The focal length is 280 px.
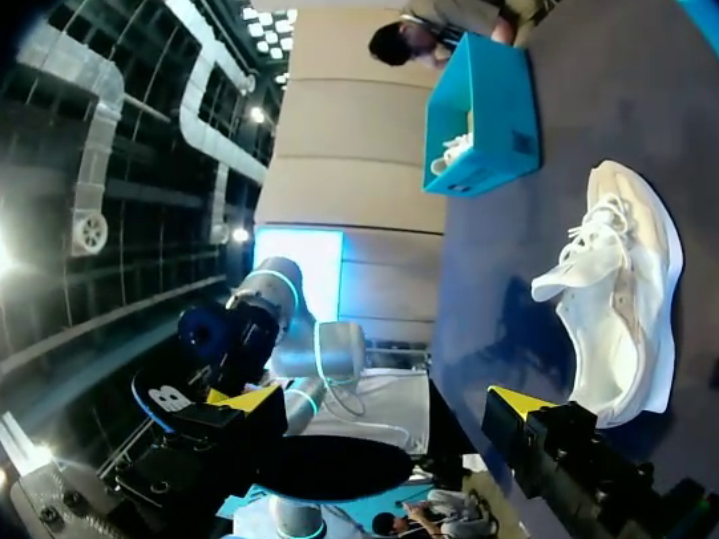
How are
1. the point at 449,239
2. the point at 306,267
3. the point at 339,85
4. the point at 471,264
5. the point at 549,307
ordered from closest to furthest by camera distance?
1. the point at 549,307
2. the point at 471,264
3. the point at 449,239
4. the point at 306,267
5. the point at 339,85

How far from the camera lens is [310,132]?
2196 mm

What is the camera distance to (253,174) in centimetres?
652.5

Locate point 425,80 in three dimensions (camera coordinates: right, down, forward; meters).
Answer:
(0.554, -1.746, 2.085)

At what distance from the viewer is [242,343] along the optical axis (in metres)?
0.29

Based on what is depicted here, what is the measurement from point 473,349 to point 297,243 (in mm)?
1562

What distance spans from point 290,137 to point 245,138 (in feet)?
16.33

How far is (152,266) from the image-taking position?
451.2cm

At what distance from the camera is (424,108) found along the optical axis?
2.13 meters

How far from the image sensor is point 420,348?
2.30m

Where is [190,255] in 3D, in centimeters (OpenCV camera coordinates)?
(-389.0, -38.1, 560.8)

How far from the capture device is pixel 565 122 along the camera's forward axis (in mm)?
319

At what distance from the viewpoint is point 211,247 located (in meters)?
6.20

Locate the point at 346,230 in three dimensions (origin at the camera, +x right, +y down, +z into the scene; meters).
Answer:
(-0.100, -0.289, 2.056)

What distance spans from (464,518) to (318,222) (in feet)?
8.56

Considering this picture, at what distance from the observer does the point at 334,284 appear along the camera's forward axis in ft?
6.50

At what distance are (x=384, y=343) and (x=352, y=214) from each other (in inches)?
42.87

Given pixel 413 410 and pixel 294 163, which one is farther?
pixel 294 163

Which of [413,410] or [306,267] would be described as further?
[306,267]

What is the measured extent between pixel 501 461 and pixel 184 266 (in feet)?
21.77

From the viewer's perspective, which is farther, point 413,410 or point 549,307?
point 413,410

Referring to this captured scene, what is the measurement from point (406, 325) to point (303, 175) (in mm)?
1496

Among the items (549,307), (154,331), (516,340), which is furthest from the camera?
(154,331)
